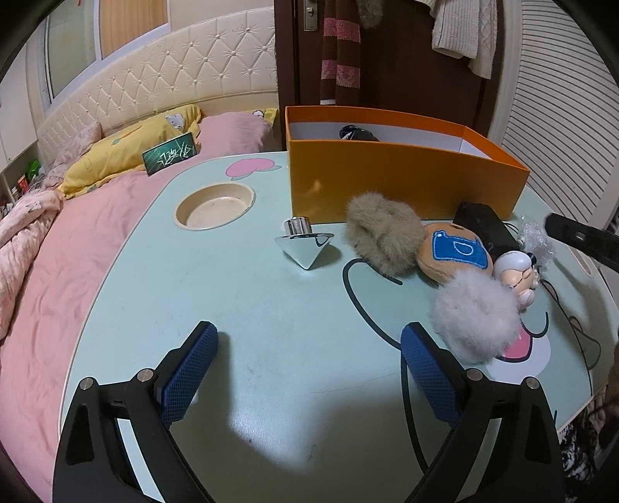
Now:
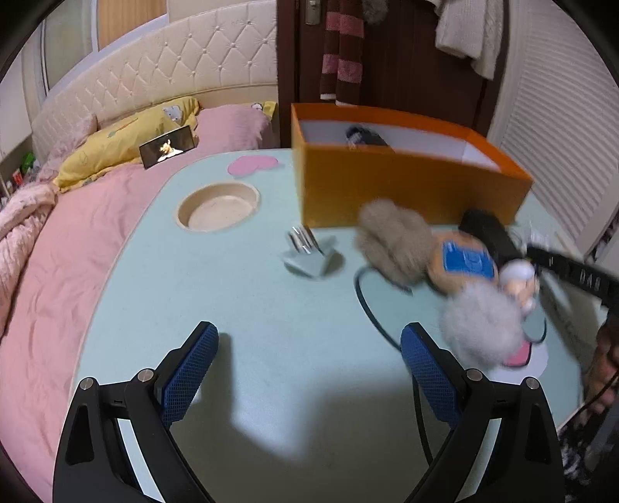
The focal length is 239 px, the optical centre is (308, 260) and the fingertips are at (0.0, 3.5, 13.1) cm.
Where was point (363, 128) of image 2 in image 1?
[355, 127]
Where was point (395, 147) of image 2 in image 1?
[385, 142]
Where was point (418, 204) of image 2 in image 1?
[411, 198]
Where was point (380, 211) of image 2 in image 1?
[367, 202]
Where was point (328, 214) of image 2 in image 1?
[320, 210]
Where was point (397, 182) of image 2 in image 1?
[389, 178]
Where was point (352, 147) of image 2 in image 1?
[338, 141]
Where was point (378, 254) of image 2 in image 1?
[366, 245]
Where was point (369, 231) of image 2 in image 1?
[357, 222]
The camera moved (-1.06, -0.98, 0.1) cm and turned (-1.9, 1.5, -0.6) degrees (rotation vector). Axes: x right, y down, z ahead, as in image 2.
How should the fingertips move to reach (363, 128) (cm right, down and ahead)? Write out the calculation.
Match in image 1: (355, 127)
Lens distortion: large, but it has little effect on this depth
Without the rotation = (355, 127) rotated by (1.9, -1.5, 0.6) degrees = (351, 118)
Parallax in x = 351 − 363 = -12 px
Pixels from centre = 351 − 308 = 43 px
Depth = (focal length × move right − pixels from centre × move ahead) ÷ parallax = (239 × (-1.06) − 43 × 0.1) ÷ (-12) = (-253.34 − 4.3) ÷ (-12) = -257.64 ÷ (-12) = 21.5 cm
Right of the camera ≈ 5.6 cm
Down from the camera ≈ -13.7 cm
From the fingertips = (right, down, depth) − fingertips = (5.6, -13.7, 21.5) − (0.0, 3.5, 13.1) = (5.6, -17.2, 8.4) cm
Is that point where the fingertips would close? no
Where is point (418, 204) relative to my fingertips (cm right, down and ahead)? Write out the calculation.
Match in image 1: (411, 198)
Lens distortion: too large to triangulate
Depth ≈ 16.4 cm
Right of the camera ≈ 8.4 cm
Down from the camera ≈ -4.2 cm
From the fingertips = (right, down, depth) − fingertips = (8.4, -4.2, 16.4) − (0.0, 3.5, 13.1) = (8.4, -7.7, 3.3) cm
Is that point where the fingertips would close? no
